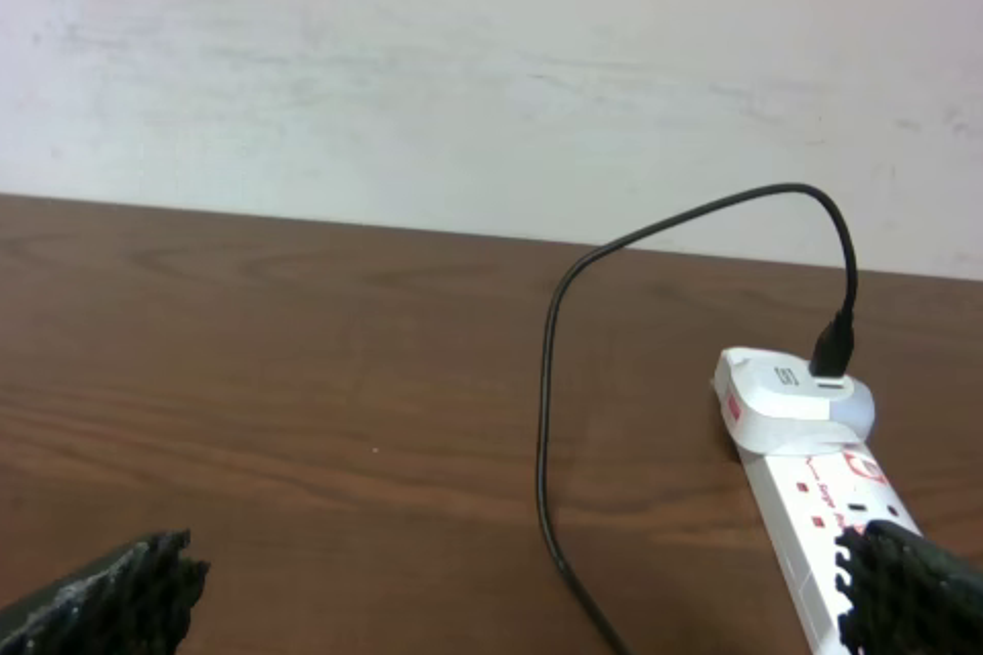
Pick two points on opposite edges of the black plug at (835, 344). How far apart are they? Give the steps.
Physical span ≈ 3.5 cm
Edges: (825, 378), (845, 311)
Span in the image = sqrt((845 - 825)^2 + (378 - 311)^2) = 70 px
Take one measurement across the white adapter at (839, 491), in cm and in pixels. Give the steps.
Physical span ≈ 6.0 cm
Edges: (764, 520), (883, 476)
Span in the image = sqrt((883 - 764)^2 + (520 - 476)^2) = 127 px
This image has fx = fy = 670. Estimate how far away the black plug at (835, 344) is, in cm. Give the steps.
Distance = focal length * physical span / span in the image = 670 * 3.5 / 70 = 33.5 cm
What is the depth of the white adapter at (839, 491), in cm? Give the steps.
Distance = focal length * physical span / span in the image = 670 * 6.0 / 127 = 31.7 cm
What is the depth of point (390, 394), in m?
0.397
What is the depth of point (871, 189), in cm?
57.5
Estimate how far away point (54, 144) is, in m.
0.595
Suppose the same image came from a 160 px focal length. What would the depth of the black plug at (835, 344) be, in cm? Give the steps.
Distance = focal length * physical span / span in the image = 160 * 3.5 / 70 = 8.0 cm
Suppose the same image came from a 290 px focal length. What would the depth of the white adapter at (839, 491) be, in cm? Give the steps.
Distance = focal length * physical span / span in the image = 290 * 6.0 / 127 = 13.7 cm
